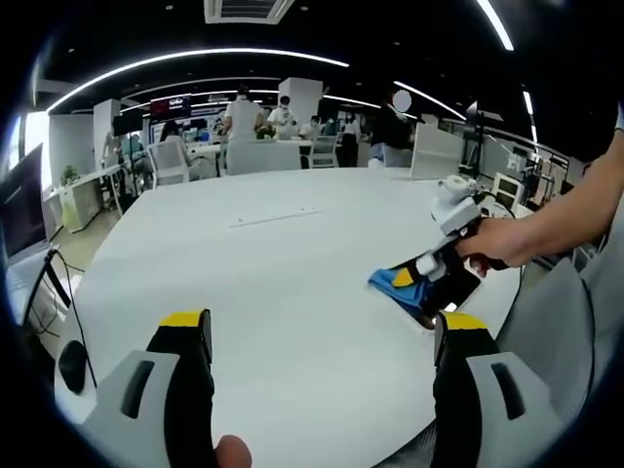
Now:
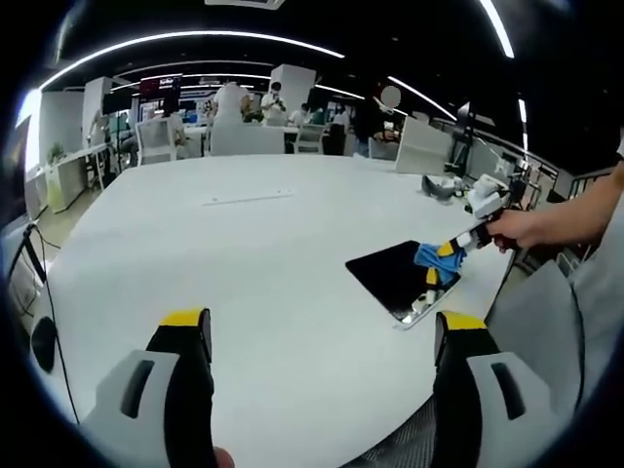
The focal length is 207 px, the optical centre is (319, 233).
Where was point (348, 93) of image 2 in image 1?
[356, 101]
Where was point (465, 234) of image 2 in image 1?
moved
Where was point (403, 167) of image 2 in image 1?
[418, 173]
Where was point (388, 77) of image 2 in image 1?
[394, 82]
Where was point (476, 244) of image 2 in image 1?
moved
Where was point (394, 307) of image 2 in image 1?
[418, 317]
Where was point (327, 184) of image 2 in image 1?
[345, 198]
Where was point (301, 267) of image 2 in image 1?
[328, 284]
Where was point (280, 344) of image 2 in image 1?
[313, 358]
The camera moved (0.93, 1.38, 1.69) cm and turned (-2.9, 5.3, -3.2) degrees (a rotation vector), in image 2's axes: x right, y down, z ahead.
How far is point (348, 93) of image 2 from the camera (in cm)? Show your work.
Same point in image 1: (356, 101)
Lens distortion: too large to triangulate
Depth by eye ≈ 451.0 cm
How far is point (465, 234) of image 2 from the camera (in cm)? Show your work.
Same point in image 1: it moved, so can't triangulate
Depth by eye ≈ 33.2 cm
